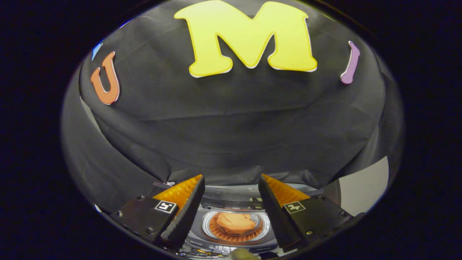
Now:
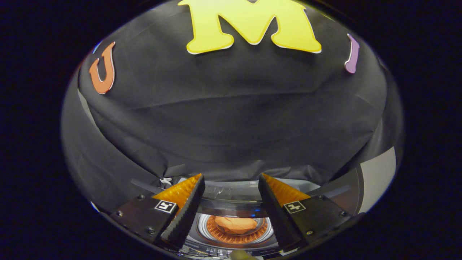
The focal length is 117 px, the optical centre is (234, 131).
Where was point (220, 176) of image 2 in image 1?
[221, 180]
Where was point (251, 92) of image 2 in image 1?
[249, 110]
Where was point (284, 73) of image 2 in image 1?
[279, 92]
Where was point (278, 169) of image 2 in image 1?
[277, 174]
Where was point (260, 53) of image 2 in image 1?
[257, 75]
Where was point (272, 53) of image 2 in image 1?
[269, 75]
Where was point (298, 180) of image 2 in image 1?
[296, 184]
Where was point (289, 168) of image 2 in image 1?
[287, 172]
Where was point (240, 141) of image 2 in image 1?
[239, 150]
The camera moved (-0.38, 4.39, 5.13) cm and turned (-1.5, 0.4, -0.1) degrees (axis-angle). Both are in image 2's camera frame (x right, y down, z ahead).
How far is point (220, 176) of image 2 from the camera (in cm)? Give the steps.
Same point in image 1: (221, 180)
Lens distortion: too large to triangulate
Estimated depth: about 95.6 cm
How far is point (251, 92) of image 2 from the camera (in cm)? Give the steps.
Same point in image 1: (249, 110)
Lens distortion: too large to triangulate
Estimated depth: about 33.8 cm
